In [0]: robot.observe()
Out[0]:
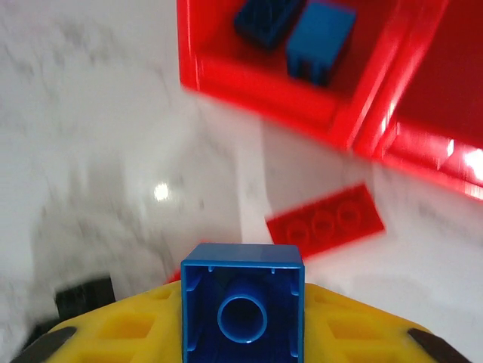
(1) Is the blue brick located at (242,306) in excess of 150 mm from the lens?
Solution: No.
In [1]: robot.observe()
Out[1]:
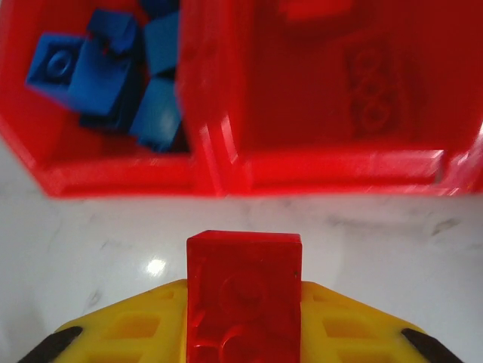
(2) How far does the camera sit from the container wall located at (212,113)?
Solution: 130 mm.
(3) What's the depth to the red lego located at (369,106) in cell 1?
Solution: 166 mm.
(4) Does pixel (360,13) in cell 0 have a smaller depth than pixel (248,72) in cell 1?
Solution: No.
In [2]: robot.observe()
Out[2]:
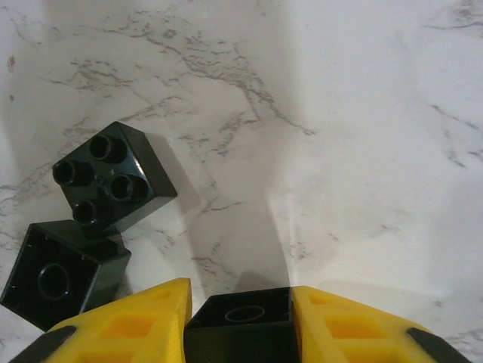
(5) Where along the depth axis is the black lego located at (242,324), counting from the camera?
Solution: 79 mm.
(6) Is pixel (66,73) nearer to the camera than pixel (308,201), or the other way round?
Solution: Pixel (308,201).
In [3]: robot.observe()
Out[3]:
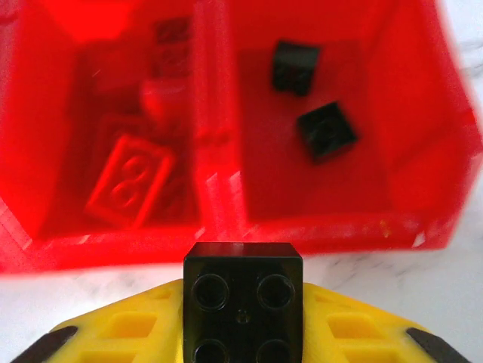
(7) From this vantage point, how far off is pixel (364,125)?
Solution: 216 mm.
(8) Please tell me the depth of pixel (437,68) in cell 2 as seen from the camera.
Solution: 103 mm.
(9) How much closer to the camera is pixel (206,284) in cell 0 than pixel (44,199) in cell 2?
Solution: 46 mm.
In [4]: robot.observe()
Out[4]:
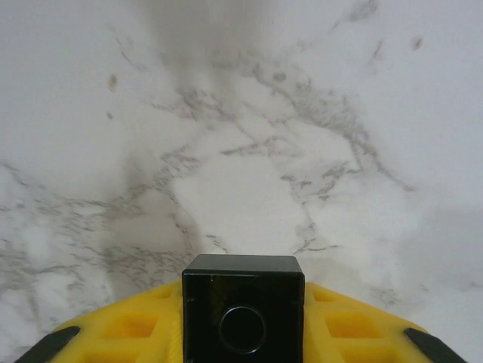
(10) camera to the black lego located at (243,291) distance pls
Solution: 77 mm.
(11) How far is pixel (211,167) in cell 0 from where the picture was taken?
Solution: 219 mm.
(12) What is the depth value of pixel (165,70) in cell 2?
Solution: 122 mm.
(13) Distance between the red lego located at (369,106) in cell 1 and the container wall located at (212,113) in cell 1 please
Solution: 93 mm.
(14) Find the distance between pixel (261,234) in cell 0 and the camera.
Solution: 204 mm.
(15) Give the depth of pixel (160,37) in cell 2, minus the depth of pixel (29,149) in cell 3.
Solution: -45 mm.
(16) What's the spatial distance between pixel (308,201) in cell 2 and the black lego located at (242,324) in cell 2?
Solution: 50 mm.
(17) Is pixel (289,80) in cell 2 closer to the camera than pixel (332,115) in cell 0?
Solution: Yes.
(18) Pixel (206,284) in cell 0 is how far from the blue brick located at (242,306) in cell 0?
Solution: 12 mm.
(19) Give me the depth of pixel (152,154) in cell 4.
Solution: 135 mm.
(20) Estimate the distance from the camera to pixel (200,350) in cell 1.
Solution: 73 mm.
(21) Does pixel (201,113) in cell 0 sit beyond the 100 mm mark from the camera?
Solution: Yes.
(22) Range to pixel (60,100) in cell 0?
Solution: 257 mm.
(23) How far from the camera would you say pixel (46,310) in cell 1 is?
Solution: 210 mm.
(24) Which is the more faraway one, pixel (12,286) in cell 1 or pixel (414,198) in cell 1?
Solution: Pixel (12,286) in cell 1.
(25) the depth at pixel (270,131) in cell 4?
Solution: 128 mm.
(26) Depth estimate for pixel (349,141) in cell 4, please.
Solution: 123 mm.
